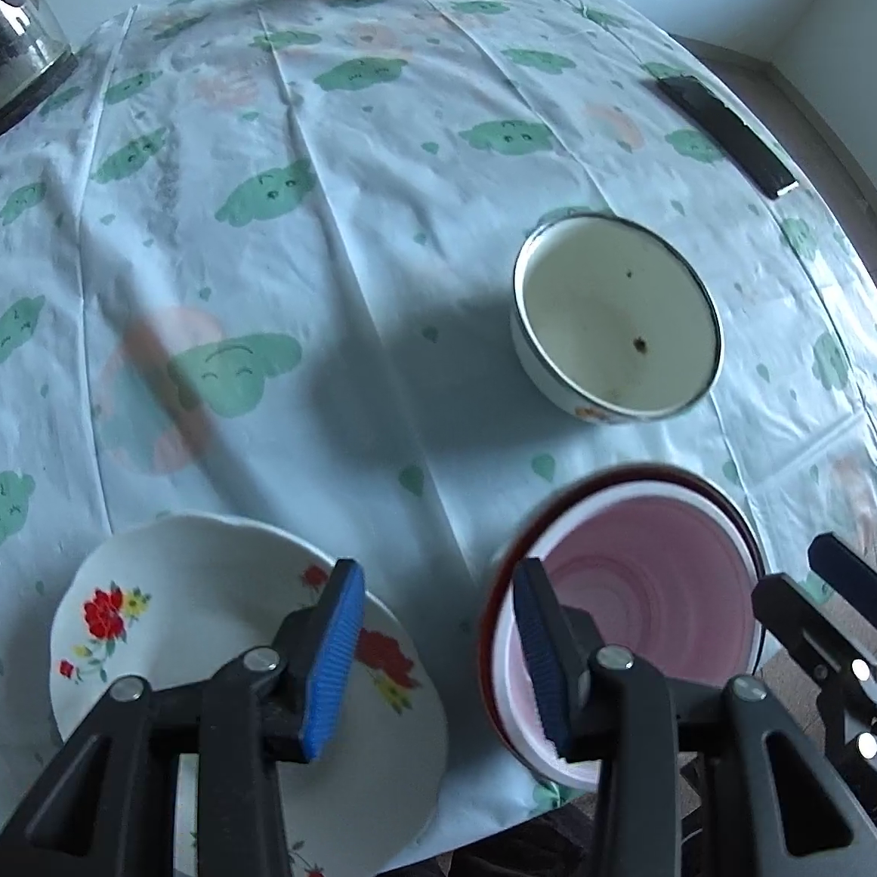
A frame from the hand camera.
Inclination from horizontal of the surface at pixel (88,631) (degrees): 33 degrees
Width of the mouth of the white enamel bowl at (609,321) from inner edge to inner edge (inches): 3.9 inches
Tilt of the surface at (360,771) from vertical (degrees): 61 degrees
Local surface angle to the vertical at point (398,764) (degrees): 42 degrees
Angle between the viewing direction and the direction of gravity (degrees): 14 degrees
